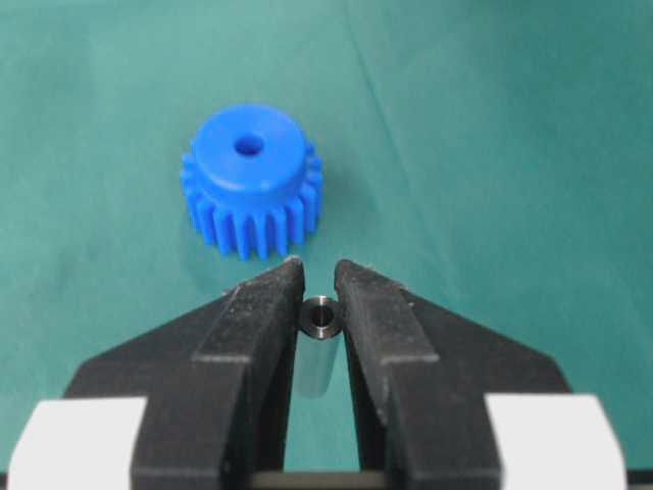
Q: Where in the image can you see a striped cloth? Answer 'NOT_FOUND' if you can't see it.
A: NOT_FOUND
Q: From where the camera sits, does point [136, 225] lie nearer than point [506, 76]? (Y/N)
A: Y
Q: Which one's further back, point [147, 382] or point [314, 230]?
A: point [314, 230]
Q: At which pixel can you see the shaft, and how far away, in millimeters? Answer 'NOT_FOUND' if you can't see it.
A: [320, 316], 159 mm
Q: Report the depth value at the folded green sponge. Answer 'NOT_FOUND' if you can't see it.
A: NOT_FOUND
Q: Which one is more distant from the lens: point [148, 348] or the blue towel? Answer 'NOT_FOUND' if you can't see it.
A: NOT_FOUND
